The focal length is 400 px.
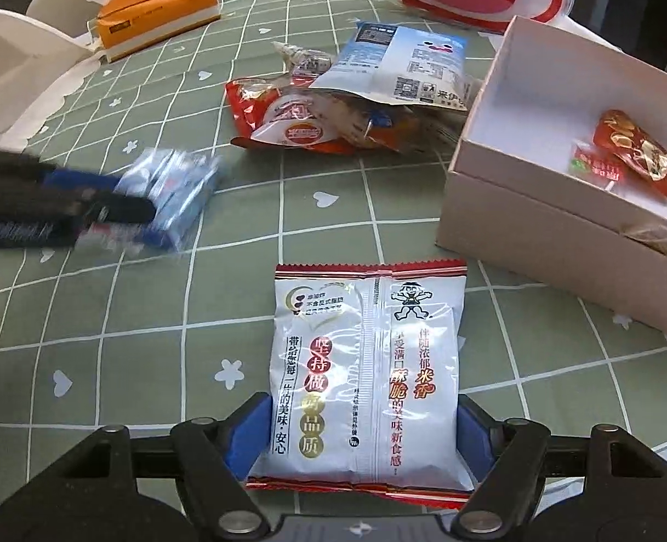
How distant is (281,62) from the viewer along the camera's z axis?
0.34 meters

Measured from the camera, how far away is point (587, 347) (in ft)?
0.54

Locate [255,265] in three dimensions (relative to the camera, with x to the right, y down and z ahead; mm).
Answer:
(-40, -3, 209)

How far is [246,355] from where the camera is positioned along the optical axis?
18.0 centimetres

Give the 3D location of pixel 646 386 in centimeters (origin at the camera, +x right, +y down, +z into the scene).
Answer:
(15.1, 5.3, 14.9)

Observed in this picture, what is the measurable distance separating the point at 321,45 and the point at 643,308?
0.35 m

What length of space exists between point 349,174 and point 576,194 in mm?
136

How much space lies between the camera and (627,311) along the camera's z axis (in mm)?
169

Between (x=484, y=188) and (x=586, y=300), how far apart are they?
82 millimetres

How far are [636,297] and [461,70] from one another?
6.94 inches

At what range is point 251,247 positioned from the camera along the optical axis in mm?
216

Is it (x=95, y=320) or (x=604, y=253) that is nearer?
(x=604, y=253)

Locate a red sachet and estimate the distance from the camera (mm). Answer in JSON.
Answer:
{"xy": [635, 160], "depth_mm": 221}

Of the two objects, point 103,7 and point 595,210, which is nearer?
point 595,210

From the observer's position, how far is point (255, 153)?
0.868ft

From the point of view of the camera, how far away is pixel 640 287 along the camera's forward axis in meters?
0.15

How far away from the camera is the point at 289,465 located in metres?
0.12

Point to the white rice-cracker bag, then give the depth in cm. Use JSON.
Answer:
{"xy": [366, 374], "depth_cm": 13.5}

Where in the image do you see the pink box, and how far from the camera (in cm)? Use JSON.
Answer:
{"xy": [575, 242], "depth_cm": 15.9}

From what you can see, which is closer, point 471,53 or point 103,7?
point 471,53
